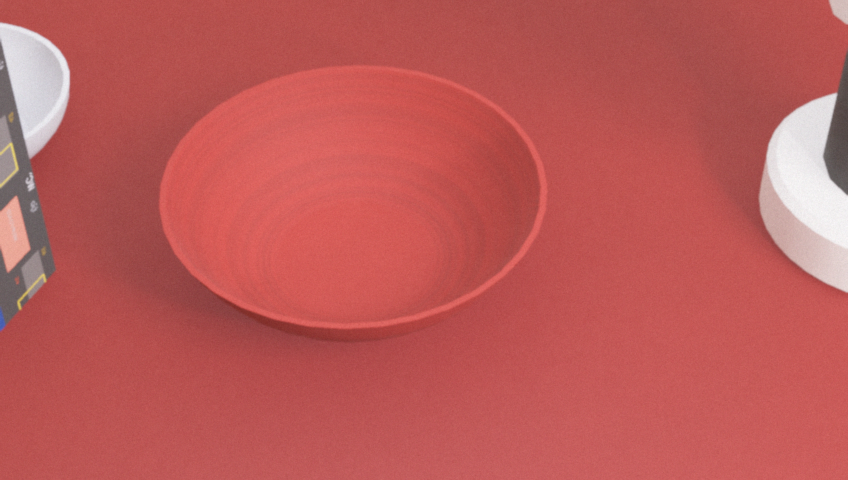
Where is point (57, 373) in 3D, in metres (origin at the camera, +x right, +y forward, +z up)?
(-0.171, 0.735, -0.062)

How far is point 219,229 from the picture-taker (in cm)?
77.5

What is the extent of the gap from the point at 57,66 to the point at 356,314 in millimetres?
228

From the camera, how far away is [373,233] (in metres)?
0.795

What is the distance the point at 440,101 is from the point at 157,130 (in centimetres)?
16.2

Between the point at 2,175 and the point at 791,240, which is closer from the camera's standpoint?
the point at 2,175

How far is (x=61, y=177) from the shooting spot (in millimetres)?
832

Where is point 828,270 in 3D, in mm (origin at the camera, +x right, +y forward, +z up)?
(196, 764, -15)

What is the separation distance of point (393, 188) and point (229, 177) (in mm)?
85

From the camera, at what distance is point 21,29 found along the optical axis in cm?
86.1

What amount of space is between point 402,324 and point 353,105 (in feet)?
0.558

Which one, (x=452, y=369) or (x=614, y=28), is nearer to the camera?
(x=452, y=369)

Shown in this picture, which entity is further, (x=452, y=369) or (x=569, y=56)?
(x=569, y=56)

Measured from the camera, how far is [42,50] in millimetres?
855

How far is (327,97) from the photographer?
816 millimetres

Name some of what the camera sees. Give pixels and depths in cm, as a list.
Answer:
- bowl [353, 201]: 81.2 cm

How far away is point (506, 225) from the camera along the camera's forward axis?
30.19 inches

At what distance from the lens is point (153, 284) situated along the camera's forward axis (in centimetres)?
77.6
